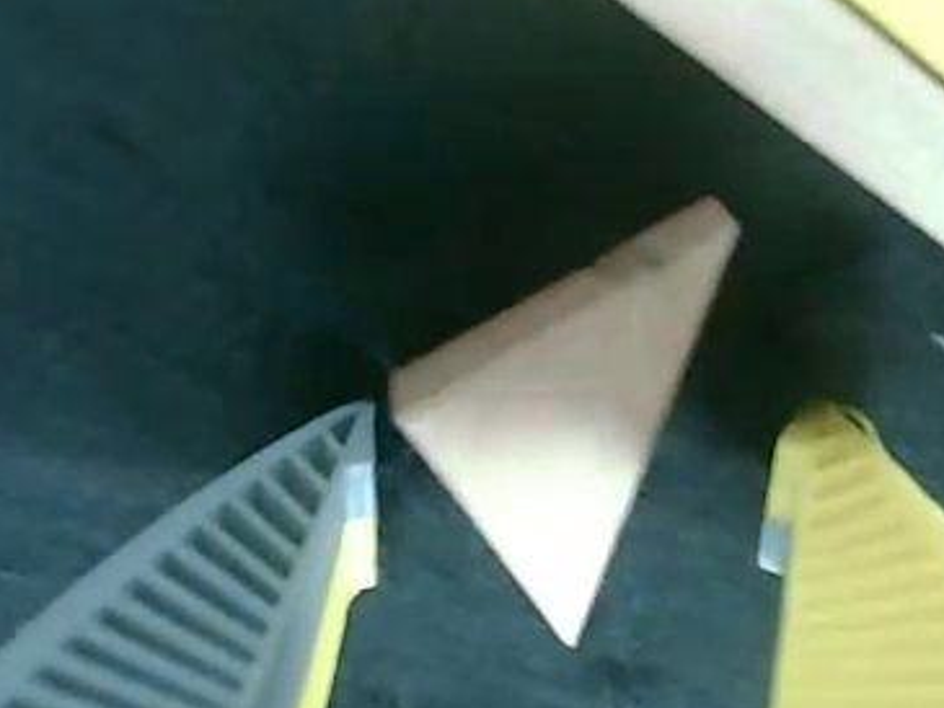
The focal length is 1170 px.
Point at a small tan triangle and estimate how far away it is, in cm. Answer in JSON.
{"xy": [562, 414], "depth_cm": 11.9}
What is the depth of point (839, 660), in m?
0.089
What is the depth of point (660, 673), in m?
0.137
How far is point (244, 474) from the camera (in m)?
0.106
